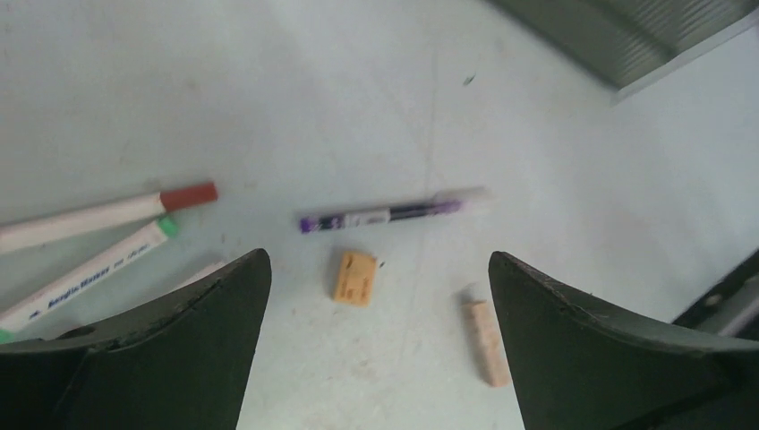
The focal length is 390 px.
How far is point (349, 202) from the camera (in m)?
0.261
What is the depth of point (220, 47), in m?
0.260
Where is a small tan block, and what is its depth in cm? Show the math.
Location: (359, 263)
Opposite edges: (351, 303), (361, 253)
Apparent size = √((361 − 351)² + (303 − 253)²) = 51 px
Physical size ≈ 3.2 cm
Depth = focal length × physical size / apparent size = 390 × 3.2 / 51 = 24.5 cm
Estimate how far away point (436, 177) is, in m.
0.281
